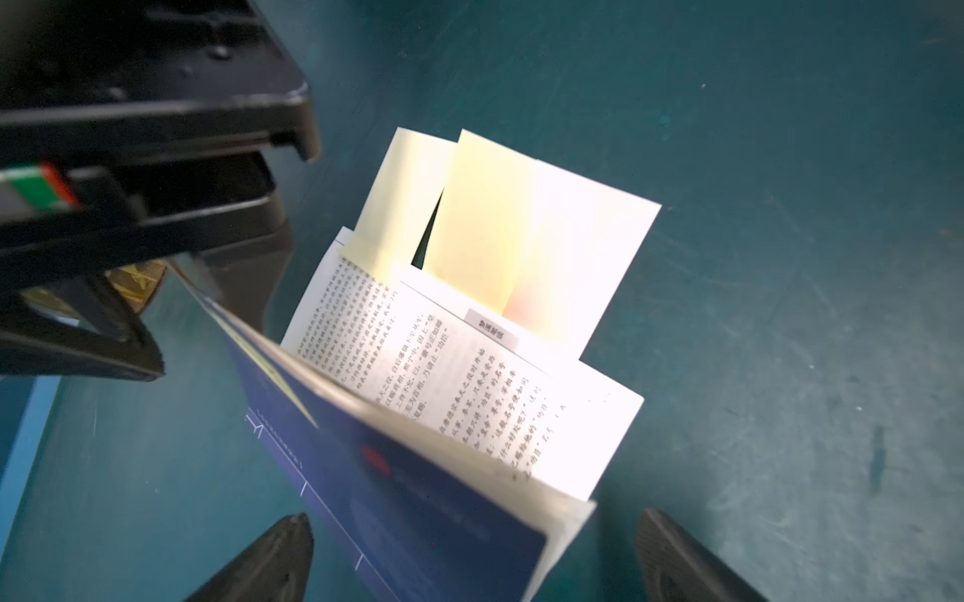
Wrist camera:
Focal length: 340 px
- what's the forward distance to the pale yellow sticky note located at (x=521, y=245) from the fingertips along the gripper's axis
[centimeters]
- That'd be 8.8 centimeters.
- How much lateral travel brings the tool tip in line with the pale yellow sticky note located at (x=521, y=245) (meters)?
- Approximately 0.020 meters to the right.
